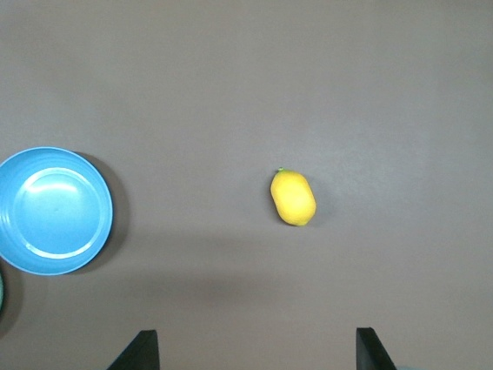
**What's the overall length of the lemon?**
96 millimeters.

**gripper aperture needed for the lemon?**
60 millimeters.

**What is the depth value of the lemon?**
494 millimeters.

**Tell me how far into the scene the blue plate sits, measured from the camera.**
535 millimeters.

